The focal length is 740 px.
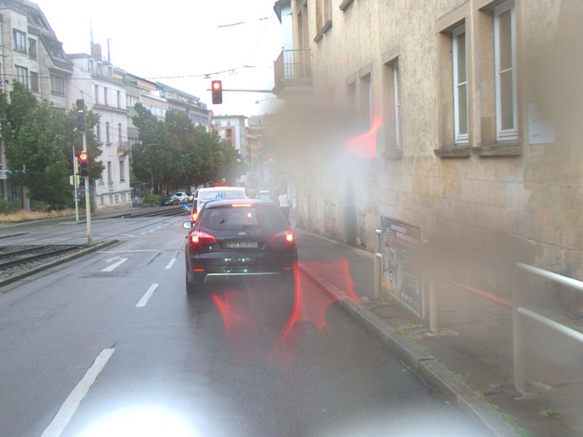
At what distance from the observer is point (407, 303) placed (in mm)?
8834

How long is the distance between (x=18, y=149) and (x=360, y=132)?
46.3 m

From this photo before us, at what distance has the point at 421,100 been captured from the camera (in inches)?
516

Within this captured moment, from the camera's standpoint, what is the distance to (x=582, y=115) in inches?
299

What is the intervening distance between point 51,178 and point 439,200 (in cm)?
5895

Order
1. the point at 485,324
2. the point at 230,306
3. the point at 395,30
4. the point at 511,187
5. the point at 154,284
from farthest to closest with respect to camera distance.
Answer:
the point at 395,30 > the point at 154,284 > the point at 230,306 > the point at 511,187 > the point at 485,324

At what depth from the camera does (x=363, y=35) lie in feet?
58.1

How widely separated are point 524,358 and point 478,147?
449 cm

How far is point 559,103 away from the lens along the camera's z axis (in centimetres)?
800

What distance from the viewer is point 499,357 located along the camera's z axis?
6.25 metres

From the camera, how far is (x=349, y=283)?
38.1ft

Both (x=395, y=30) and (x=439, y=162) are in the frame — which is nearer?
(x=439, y=162)

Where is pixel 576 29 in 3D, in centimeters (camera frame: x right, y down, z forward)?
(283, -180, 756)

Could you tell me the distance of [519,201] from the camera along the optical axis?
30.1 feet

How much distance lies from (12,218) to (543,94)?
2118 inches

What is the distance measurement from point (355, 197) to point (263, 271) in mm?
8960

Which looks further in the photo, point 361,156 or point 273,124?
point 273,124

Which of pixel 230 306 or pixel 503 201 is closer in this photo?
pixel 503 201

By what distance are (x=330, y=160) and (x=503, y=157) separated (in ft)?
46.1

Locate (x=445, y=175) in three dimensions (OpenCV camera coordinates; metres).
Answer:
(2.42, -0.65, 11.91)

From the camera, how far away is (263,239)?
1108 cm

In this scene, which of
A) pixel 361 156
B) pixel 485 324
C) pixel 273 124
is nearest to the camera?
pixel 485 324

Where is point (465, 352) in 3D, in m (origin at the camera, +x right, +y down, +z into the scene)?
(1.49, 1.10, 6.51)
